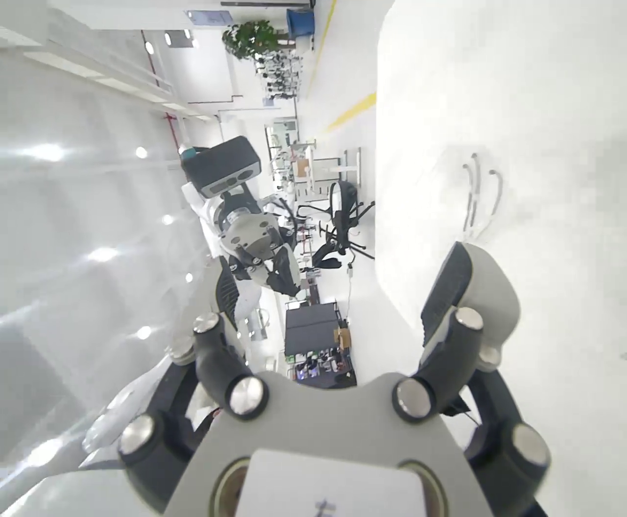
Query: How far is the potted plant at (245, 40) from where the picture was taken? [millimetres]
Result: 4377 mm
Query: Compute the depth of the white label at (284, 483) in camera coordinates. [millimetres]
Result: 45 mm
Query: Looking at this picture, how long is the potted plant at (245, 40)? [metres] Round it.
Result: 1.06 m
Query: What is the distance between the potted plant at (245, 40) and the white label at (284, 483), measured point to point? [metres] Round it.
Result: 6.21 m
